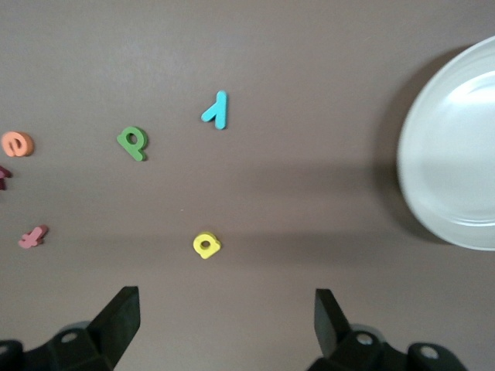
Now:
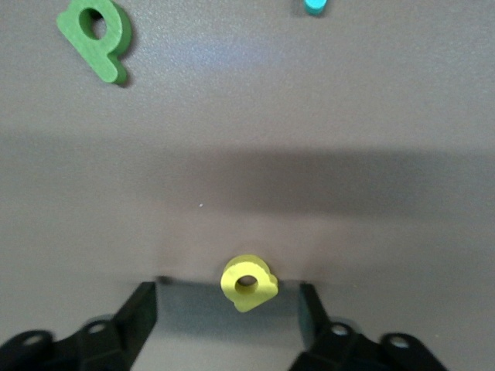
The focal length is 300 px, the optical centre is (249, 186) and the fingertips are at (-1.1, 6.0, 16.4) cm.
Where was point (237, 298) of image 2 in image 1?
[201, 252]
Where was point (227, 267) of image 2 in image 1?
[196, 237]
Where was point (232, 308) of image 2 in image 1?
[199, 256]
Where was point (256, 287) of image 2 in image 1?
[209, 246]
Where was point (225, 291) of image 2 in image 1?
[195, 249]
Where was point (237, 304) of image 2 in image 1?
[202, 255]
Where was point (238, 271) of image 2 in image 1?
[200, 239]
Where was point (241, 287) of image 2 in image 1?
[203, 247]
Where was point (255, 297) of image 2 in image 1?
[210, 251]
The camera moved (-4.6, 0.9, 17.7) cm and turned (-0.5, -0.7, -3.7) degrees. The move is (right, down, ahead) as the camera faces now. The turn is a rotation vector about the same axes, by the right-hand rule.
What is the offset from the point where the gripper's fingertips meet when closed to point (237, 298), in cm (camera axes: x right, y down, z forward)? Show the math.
Match in image 1: (201, 252)
Lens distortion: small
Corrected for the turn = (201, 252) rotated by (0.5, 0.7, 3.7) degrees = (201, 246)
Disparity in y = 246 - 298 = -52 px
Pixels from centre = 246 - 186 = 60 px
Depth = (focal length * move down - pixels from centre * move ahead) / disparity = (300 * 0.9 - 60 * 17.7) / (-52) = (270 - 1062) / (-52) = -792 / (-52) = 15.2 cm
Right of the camera = (x - centre x) * depth / focal length = (237 - 249) * 15.2 / 300 = -0.6 cm
Down from the camera = (y - centre y) * depth / focal length = (298 - 186) * 15.2 / 300 = 5.7 cm
Offset = (right, down, depth) - fingertips = (-0.6, 5.7, 15.2) - (-1.1, 6.0, 16.4) = (0.5, -0.3, -1.2) cm
Is that point where the fingertips would close? yes
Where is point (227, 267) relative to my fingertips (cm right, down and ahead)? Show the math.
Match in image 1: (196, 237)
Lens distortion: small
Corrected for the turn = (196, 237) rotated by (0.5, 0.7, 3.7) degrees = (197, 231)
Disparity in y = 231 - 267 = -36 px
Pixels from centre = 231 - 186 = 45 px
Depth = (focal length * move down - pixels from centre * move ahead) / disparity = (300 * 0.9 - 45 * 17.7) / (-36) = (270 - 796.5) / (-36) = -526.5 / (-36) = 14.6 cm
Right of the camera = (x - centre x) * depth / focal length = (227 - 249) * 14.6 / 300 = -1.1 cm
Down from the camera = (y - centre y) * depth / focal length = (267 - 186) * 14.6 / 300 = 3.9 cm
Offset = (right, down, depth) - fingertips = (-1.1, 3.9, 14.6) - (-1.1, 6.0, 16.4) = (0.0, -2.1, -1.8) cm
Is that point where the fingertips would close? no
